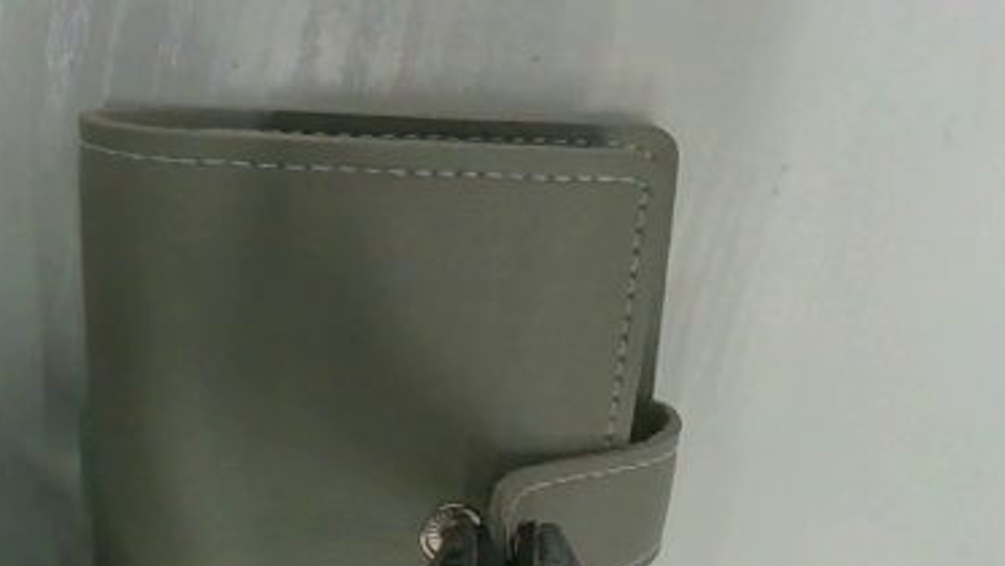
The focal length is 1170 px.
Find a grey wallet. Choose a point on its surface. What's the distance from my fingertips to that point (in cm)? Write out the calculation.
Where the fingertips would meet: at (504, 545), depth ≈ 15.0 cm
Grey wallet: at (375, 281), depth ≈ 14.4 cm
Ahead = object depth - fingertip depth = 14.4 - 15.0 = -0.6 cm
Right of the fingertips ≈ -1.6 cm
Down from the fingertips ≈ -3.3 cm
Total distance = √(ahead² + right² + down²) = √((-0.6)² + (-1.6)² + (-3.3)²) = 3.7 cm
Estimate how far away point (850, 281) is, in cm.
19.1
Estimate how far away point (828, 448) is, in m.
0.204
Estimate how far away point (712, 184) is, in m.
0.176
